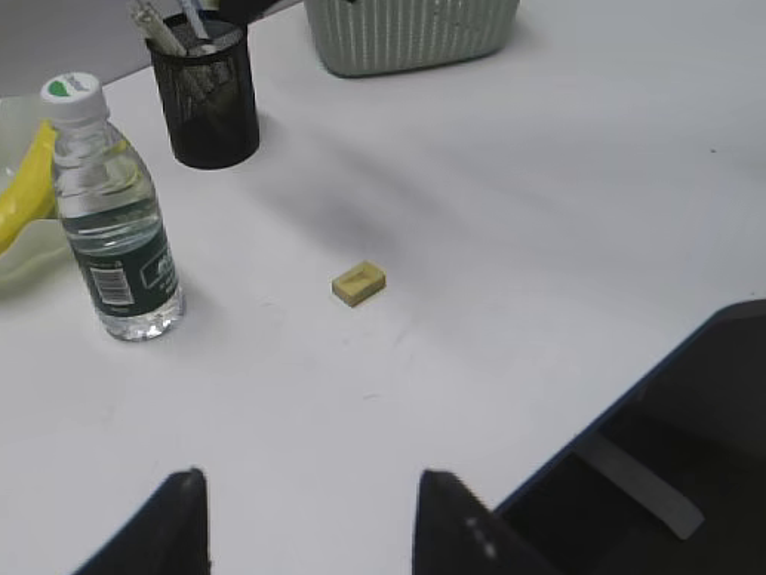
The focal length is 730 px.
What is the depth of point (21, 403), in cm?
45.9
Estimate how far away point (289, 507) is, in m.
0.394
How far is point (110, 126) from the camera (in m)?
0.403
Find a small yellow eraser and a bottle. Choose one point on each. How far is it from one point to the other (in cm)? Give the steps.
Small yellow eraser: pixel (366, 279), depth ≈ 49.4 cm
Bottle: pixel (108, 212), depth ≈ 41.4 cm
Offset across the image ≈ 15.8 cm
Depth offset = 49.4 - 41.4 = 8.0 cm
Straight-line distance = √(offset across the image² + depth offset²) = √(15.8² + 8.0²) = 17.7 cm
